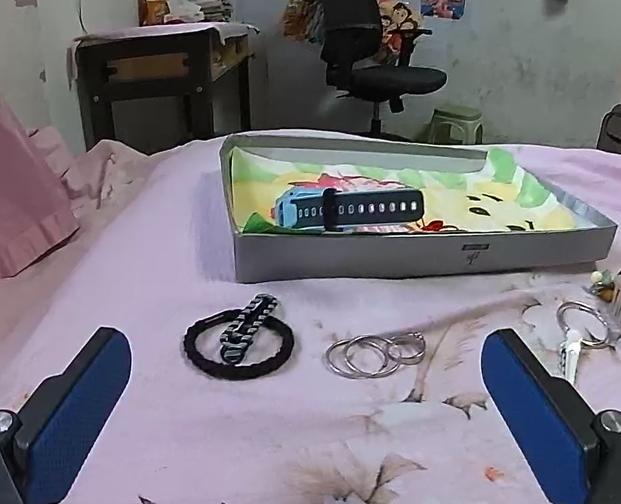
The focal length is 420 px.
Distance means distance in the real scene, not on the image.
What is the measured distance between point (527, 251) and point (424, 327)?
131 mm

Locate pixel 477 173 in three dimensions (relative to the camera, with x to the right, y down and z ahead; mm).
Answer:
(219, -100, 518)

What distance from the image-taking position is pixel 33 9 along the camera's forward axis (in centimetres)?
68.2

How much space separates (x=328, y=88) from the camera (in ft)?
6.855

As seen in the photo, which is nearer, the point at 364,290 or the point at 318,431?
the point at 318,431

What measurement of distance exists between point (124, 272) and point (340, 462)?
0.643 ft

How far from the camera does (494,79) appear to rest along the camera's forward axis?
6.825ft

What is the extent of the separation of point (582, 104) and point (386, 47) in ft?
4.400

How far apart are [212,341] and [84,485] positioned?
0.325 feet

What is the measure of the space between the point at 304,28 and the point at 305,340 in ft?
6.813

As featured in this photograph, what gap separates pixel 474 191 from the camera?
0.461 metres

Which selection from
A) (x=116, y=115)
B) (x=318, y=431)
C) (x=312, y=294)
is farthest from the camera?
(x=116, y=115)

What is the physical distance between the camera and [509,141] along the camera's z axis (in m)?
2.256

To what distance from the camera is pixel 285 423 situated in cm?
16.5

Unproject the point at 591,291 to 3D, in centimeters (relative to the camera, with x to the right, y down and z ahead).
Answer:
(22.6, 3.7, 28.8)

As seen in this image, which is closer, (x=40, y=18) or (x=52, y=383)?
(x=52, y=383)

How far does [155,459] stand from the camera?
0.470 feet

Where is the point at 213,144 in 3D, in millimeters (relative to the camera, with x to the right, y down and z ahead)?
(-150, -164, 626)

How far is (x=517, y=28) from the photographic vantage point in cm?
192.9

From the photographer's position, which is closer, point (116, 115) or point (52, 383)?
point (52, 383)

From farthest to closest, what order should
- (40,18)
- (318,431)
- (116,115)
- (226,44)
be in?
(226,44) > (116,115) > (40,18) > (318,431)

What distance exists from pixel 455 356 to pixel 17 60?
3.075ft

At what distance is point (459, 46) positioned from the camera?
199.1cm
